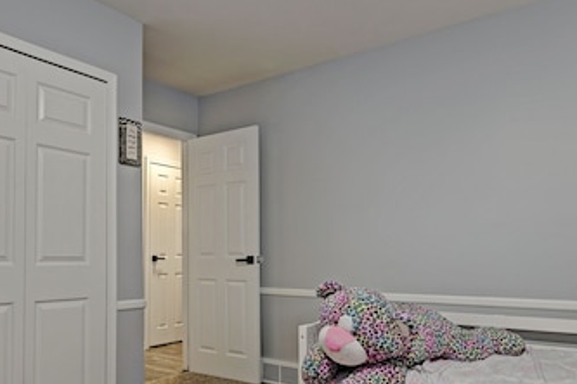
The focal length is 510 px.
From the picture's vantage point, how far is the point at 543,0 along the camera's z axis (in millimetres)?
3082

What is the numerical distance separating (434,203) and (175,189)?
3514 millimetres

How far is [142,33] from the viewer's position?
339cm

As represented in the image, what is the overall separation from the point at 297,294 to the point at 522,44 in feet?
7.27

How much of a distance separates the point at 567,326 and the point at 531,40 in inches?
64.4

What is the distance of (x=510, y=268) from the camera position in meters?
3.02

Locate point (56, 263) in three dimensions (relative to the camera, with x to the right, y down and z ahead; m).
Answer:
(-1.18, 0.37, 2.59)

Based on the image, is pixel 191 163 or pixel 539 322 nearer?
pixel 539 322

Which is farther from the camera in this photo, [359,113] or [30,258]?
[359,113]

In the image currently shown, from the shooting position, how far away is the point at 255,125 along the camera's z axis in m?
4.23

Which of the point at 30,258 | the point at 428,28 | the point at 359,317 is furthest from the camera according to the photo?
the point at 428,28

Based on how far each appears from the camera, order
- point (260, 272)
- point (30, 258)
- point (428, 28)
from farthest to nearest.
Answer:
1. point (260, 272)
2. point (428, 28)
3. point (30, 258)

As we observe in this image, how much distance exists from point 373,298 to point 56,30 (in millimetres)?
2126

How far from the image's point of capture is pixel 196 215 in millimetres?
4388

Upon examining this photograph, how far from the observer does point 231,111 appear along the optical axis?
4.45 metres

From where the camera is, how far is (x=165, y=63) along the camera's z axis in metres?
3.95

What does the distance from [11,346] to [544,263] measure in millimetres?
2846

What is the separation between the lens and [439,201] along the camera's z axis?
3340mm

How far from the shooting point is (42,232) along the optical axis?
8.36ft

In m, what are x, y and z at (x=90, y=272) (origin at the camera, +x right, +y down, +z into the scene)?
(-1.07, 0.44, 2.74)

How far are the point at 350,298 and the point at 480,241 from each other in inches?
54.5

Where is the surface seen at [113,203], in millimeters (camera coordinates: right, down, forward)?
(-976, 72, 2875)
